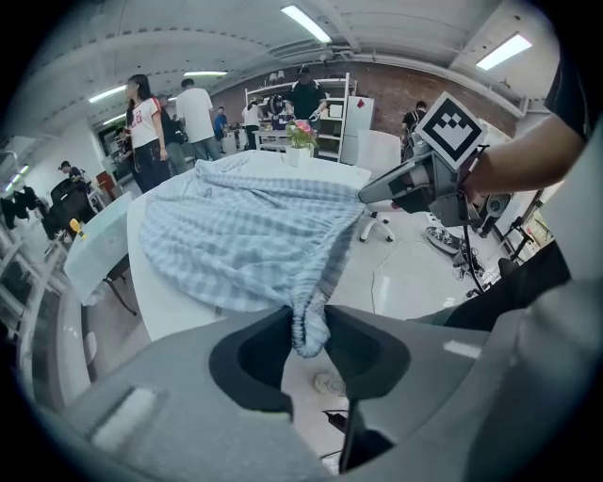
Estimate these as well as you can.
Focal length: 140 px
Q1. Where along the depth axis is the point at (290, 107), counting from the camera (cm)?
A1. 156.2

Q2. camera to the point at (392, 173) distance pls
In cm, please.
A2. 17.5

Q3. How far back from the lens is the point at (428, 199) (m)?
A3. 0.171

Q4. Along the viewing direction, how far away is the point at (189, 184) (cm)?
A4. 39.1

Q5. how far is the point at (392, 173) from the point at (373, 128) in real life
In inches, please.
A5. 151.2

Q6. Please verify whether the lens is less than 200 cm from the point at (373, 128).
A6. No

